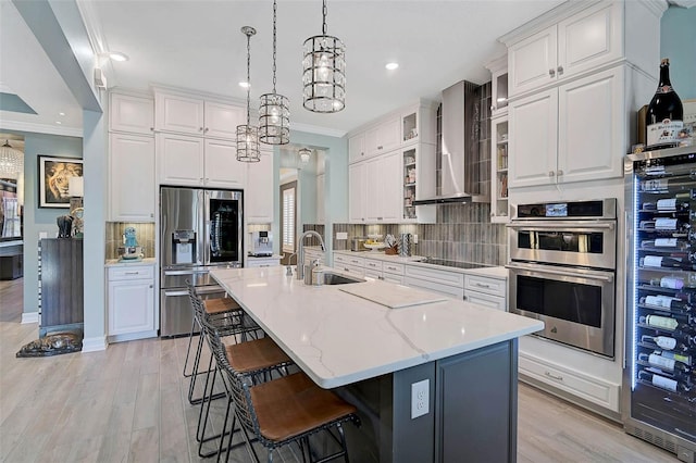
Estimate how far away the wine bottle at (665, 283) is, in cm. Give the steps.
Endpoints: (650, 280), (684, 284)
Physical size ≈ 19.7 cm
Size in the image = √((684 − 650)² + (284 − 280)²) = 34 px
Focal length ≈ 350 px
Distance = focal length × physical size / size in the image = 350 × 19.7 / 34 = 202.8 cm
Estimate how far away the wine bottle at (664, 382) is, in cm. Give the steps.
Endpoints: (637, 374), (689, 390)
Physical size ≈ 32.2 cm
Size in the image = √((689 − 637)² + (390 − 374)²) = 54 px
Distance = focal length × physical size / size in the image = 350 × 32.2 / 54 = 208.7 cm
